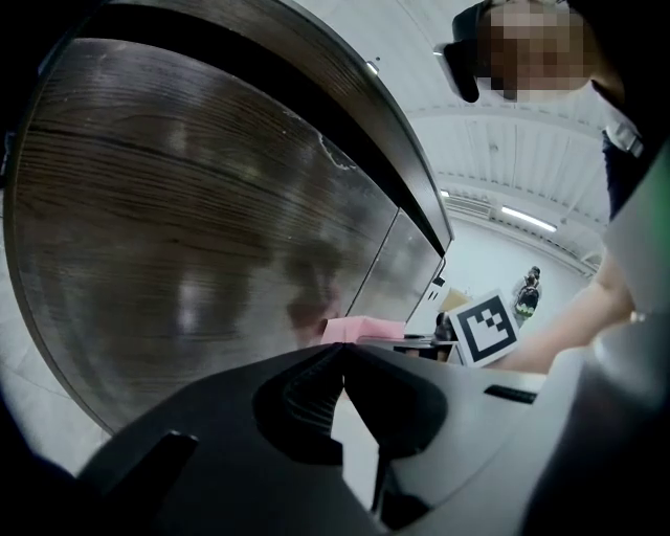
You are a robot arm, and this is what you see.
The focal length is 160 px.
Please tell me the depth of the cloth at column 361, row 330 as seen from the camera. It's about 0.215 metres away.
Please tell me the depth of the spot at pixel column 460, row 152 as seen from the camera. It's about 2.037 metres away.
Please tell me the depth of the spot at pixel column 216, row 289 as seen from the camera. It's about 0.104 metres away.
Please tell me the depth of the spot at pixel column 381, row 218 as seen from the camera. It's about 0.192 metres away.
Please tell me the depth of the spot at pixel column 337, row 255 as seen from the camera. It's about 0.172 metres away.
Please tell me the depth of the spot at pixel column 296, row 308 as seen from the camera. It's about 0.167 metres away.
